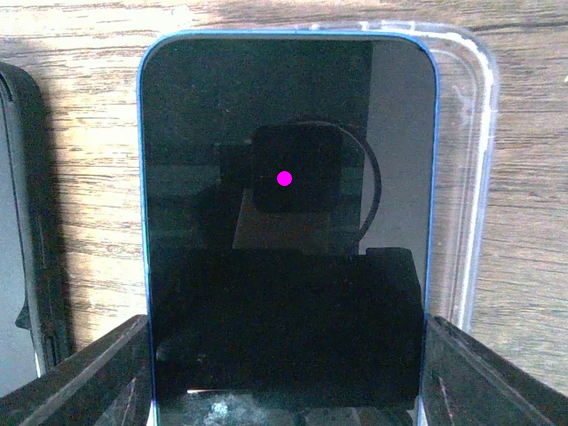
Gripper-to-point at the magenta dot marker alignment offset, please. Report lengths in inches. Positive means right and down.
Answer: [+0.0, -1.7]
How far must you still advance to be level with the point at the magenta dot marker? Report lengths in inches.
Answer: 0.3
